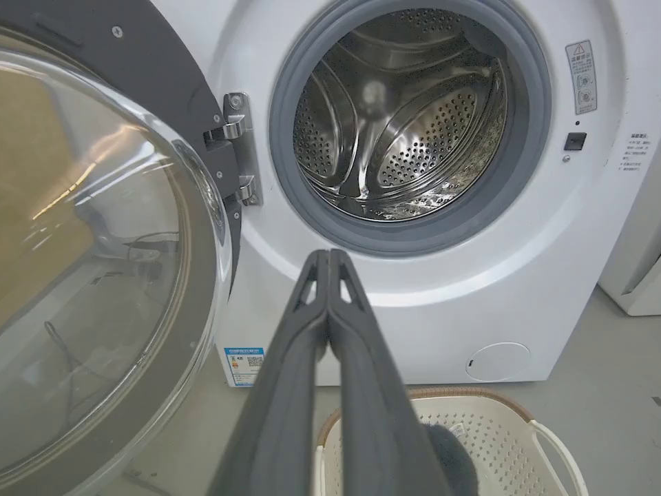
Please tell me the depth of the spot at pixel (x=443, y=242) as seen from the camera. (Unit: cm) 47.5 cm
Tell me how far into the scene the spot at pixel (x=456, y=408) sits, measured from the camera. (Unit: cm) 48.8 cm
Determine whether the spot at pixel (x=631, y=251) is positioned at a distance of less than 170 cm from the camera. Yes
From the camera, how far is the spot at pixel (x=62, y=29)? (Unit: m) 0.202 m
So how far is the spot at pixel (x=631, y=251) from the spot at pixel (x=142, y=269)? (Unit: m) 0.974 m
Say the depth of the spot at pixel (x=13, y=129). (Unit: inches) 6.9 in
